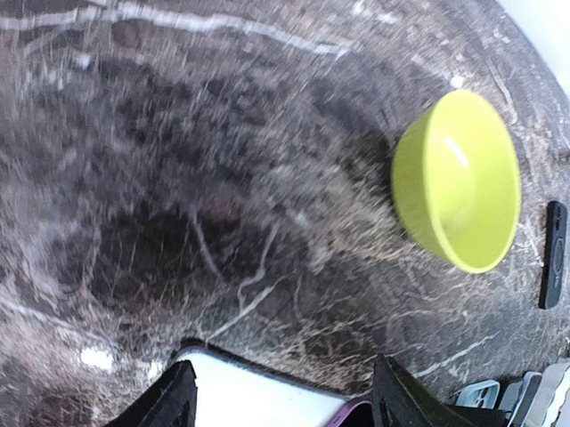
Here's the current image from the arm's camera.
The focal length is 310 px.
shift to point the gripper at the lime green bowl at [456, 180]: Right: 130mm and up: 29mm.
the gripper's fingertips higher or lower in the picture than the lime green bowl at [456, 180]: Lower.
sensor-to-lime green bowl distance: 200mm.
